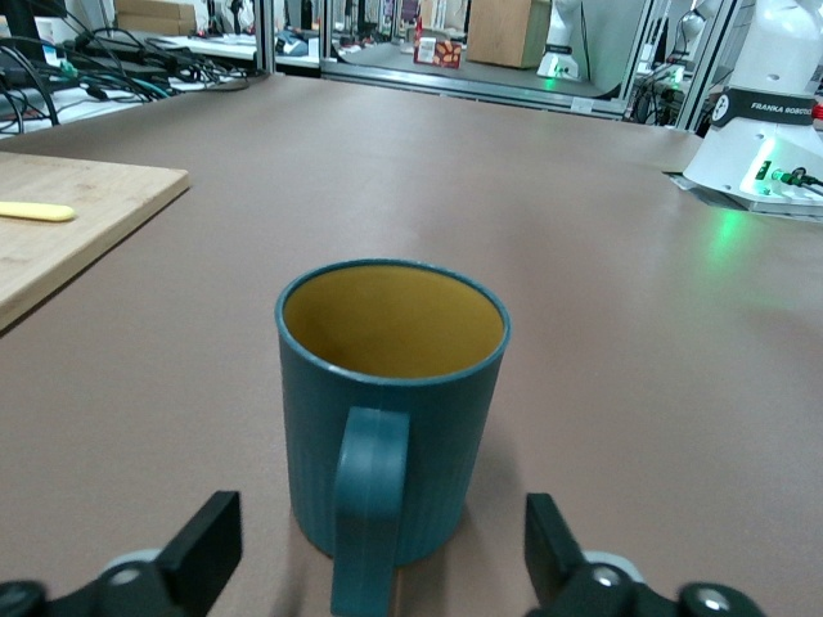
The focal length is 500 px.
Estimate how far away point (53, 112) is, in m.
0.716
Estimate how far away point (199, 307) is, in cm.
33.4
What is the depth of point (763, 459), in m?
0.267
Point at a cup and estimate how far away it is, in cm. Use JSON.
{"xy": [437, 411], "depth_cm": 15.0}
